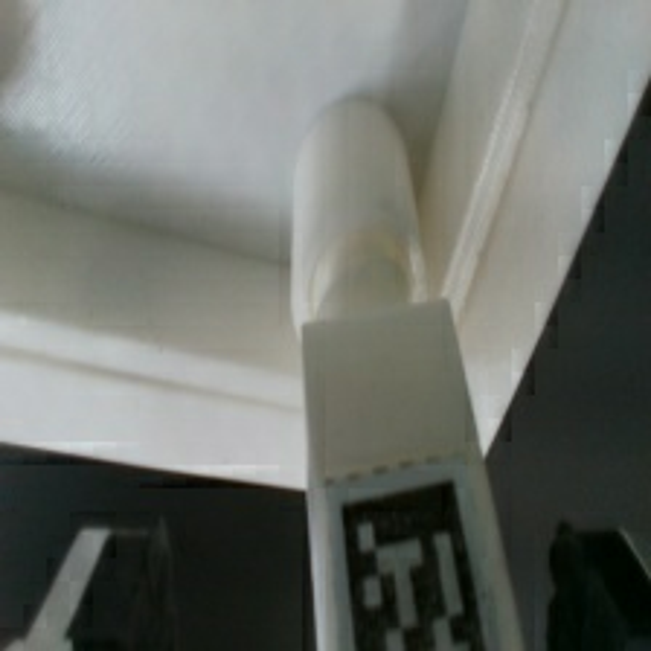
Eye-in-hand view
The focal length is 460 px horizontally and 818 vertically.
How much distance separates the camera from the leg at (393, 437)? A rough figure will do.
=> 83 mm
How much distance separates the camera from the point at (539, 344)? A rough figure will do.
=> 161 mm
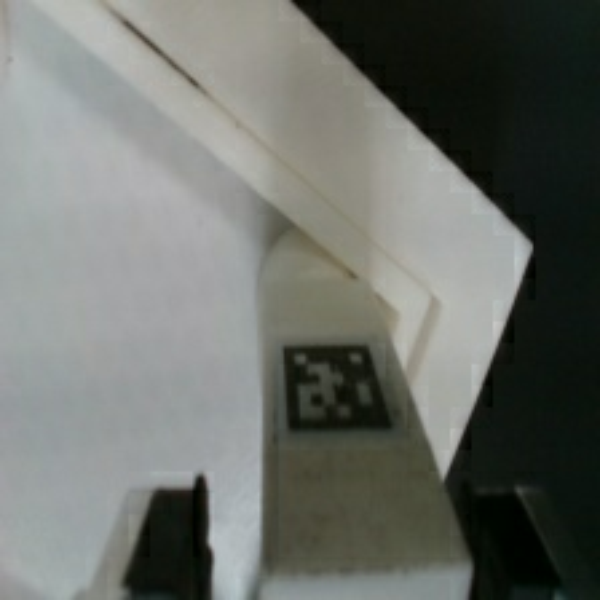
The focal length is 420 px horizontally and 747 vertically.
How much distance separates the camera from the leg at (344, 443)? A rough figure will do.
=> 72 mm
How much distance separates the camera from the point at (247, 478)? A rough figure will do.
=> 157 mm
